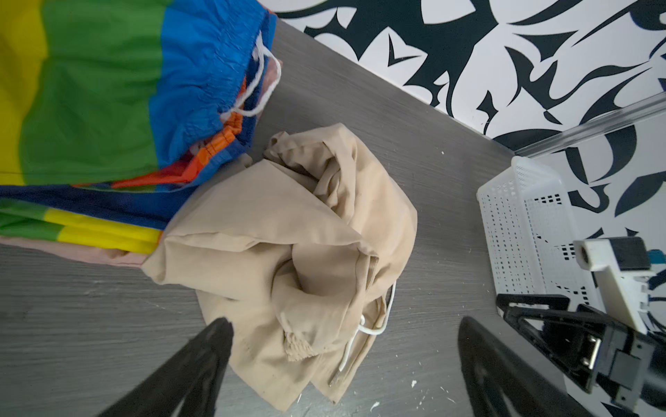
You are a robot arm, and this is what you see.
(1) From where the camera stands, is the spot at (223, 290) or the spot at (468, 320) closer?
Solution: the spot at (468, 320)
(2) From where the camera stands, is the spot at (436, 217) or the spot at (240, 24) closer?
Solution: the spot at (240, 24)
(3) From where the camera stands, is the spot at (617, 130) or the spot at (543, 65) closer?
Solution: the spot at (543, 65)
(4) how far apart the spot at (617, 130) and the spot at (393, 71)
No need to be exact.
Solution: about 628 millimeters
(5) What depth would a depth sensor at the camera report for the spot at (393, 71)? No need to be exact.
Solution: about 510 millimeters
(6) For the log: distance between the spot at (223, 290) and the spot at (468, 320)? No need to be exact.
Solution: about 200 millimeters
